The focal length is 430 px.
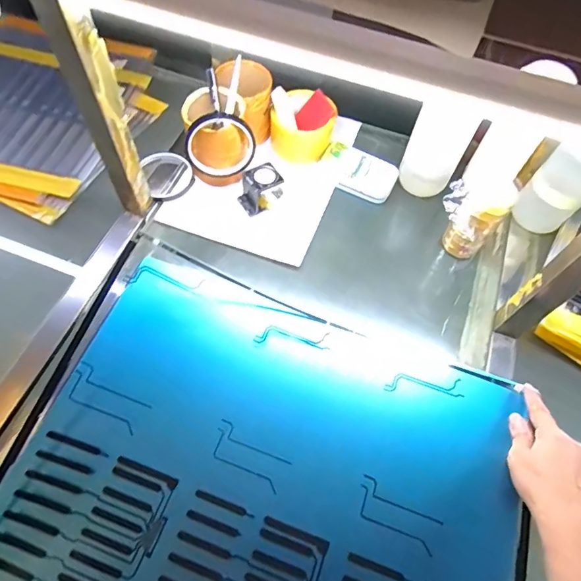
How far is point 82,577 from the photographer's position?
395mm

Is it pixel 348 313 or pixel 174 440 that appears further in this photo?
pixel 348 313

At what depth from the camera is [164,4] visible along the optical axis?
0.431 meters

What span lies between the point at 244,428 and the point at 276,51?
1.310ft

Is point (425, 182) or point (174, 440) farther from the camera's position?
point (425, 182)

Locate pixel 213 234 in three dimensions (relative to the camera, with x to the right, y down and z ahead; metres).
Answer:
(-0.104, -0.076, 0.587)

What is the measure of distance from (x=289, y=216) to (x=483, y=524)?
42.3cm

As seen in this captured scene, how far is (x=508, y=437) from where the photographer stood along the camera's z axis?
461 millimetres

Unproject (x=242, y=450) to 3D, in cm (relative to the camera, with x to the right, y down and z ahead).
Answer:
(-5.1, 16.7, 45.1)

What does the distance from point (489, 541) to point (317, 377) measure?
22.7cm

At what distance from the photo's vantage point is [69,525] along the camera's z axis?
412 millimetres

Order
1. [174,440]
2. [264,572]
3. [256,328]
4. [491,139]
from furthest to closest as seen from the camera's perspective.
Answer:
1. [491,139]
2. [256,328]
3. [174,440]
4. [264,572]

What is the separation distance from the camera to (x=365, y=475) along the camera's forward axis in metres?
0.447

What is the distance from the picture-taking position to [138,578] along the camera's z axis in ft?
1.298

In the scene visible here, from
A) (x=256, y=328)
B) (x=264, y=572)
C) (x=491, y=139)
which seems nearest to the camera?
(x=264, y=572)

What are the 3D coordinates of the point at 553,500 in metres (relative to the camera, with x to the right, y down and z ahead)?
(0.220, 0.176, 0.361)

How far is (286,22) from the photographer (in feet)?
1.656

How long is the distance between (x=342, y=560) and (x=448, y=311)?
12.22 inches

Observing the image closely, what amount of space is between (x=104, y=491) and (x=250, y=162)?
0.432 m

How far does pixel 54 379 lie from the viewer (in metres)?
0.439

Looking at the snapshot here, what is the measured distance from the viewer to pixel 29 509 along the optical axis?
1.389 ft

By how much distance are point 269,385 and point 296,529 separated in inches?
5.70
